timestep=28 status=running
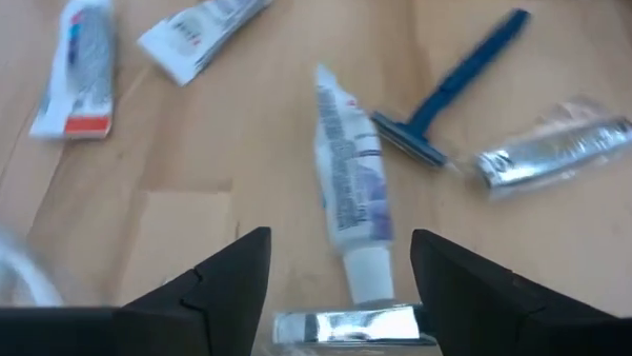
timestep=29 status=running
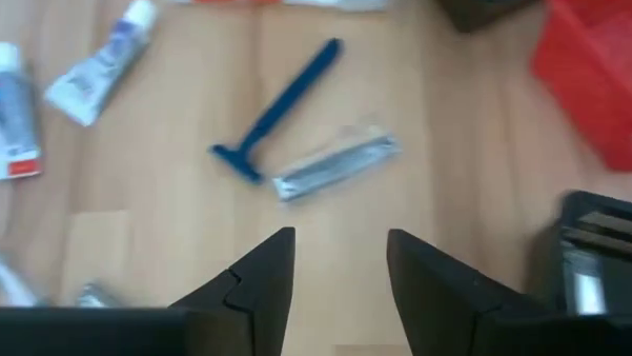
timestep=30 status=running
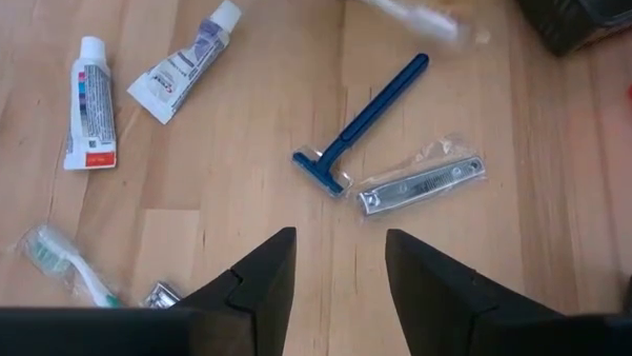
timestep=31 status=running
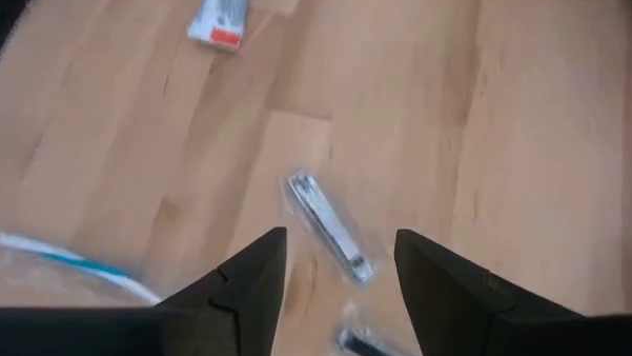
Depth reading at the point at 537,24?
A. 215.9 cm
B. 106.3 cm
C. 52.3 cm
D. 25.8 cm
D
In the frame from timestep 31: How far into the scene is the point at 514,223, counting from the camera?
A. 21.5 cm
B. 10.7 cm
A
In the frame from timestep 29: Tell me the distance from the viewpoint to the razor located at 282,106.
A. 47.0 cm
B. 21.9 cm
B
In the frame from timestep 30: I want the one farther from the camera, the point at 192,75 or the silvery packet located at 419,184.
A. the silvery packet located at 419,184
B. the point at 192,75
B
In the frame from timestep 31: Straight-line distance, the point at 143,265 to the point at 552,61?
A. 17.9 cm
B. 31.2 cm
B
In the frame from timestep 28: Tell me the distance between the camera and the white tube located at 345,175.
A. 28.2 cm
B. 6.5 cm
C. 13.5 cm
C
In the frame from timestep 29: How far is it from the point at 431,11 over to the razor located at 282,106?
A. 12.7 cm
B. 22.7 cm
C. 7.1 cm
A
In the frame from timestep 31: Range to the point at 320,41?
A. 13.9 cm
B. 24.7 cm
B
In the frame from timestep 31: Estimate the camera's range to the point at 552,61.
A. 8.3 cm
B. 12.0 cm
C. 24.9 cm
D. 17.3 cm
C
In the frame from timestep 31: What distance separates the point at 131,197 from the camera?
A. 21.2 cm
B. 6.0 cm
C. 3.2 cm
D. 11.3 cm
A
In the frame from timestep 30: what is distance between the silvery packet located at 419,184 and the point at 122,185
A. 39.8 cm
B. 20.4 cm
B
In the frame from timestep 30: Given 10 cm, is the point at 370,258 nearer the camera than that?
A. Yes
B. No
B
